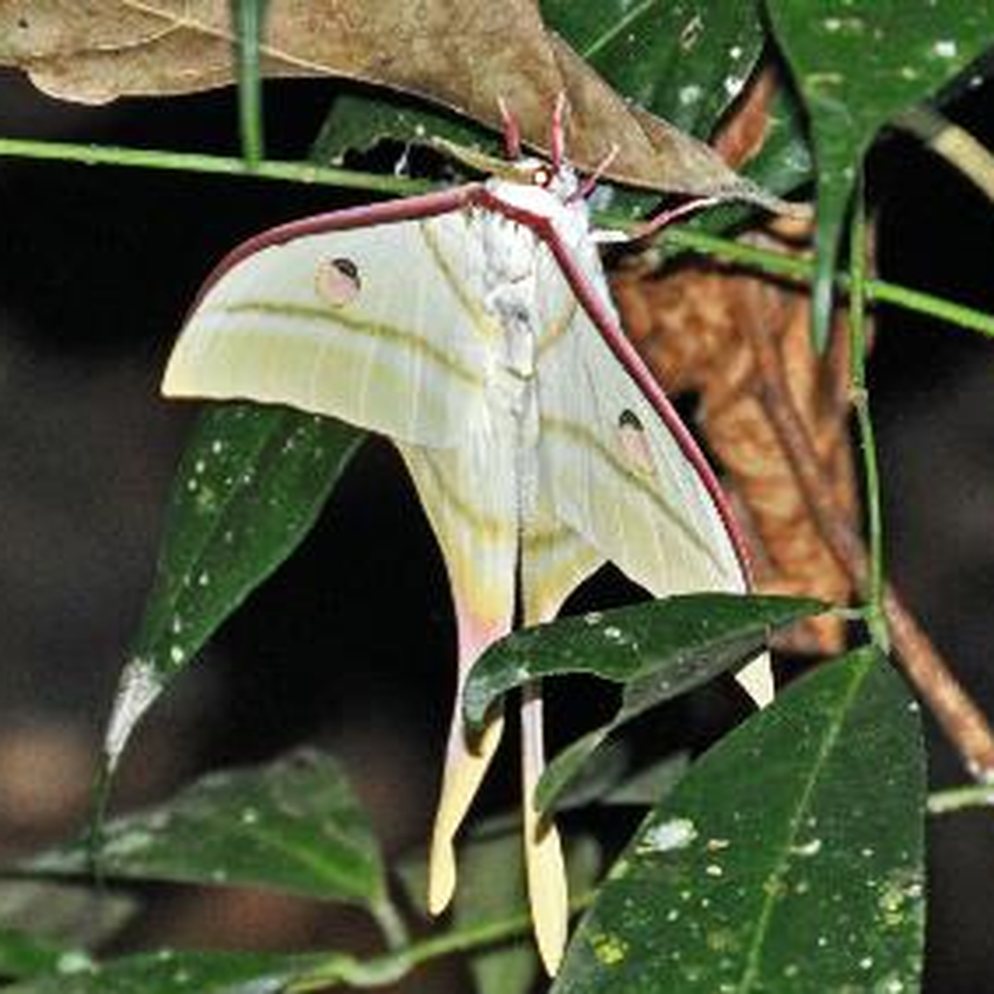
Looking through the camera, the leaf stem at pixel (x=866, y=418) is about fifty-two centimetres away.
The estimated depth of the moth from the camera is fifty-six centimetres.
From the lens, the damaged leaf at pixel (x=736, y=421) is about sixty-four centimetres away.
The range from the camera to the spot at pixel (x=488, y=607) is fifty-seven centimetres.
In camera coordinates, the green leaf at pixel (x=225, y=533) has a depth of fifty-seven centimetres.
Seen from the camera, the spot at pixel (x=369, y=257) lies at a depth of fifty-five centimetres.
